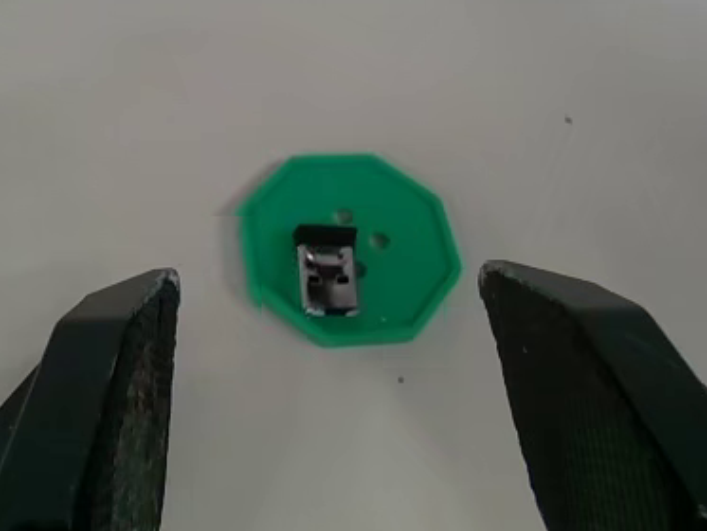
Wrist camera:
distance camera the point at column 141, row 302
Approximately 3.1 inches.
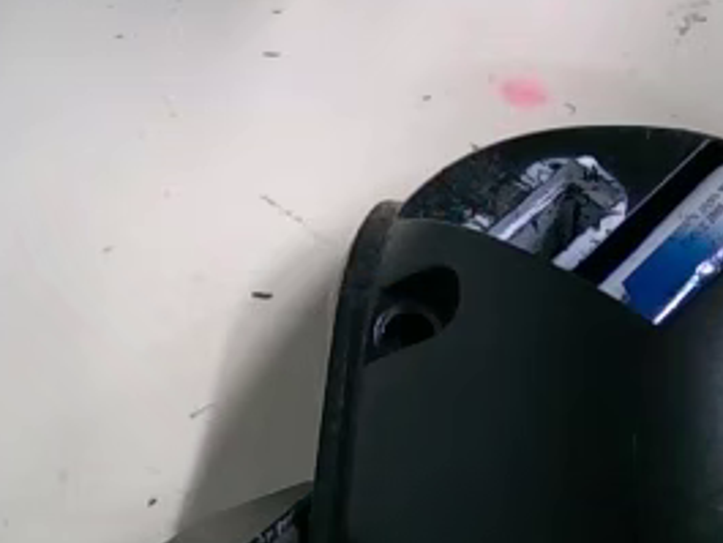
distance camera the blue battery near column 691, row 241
Approximately 3.9 inches.
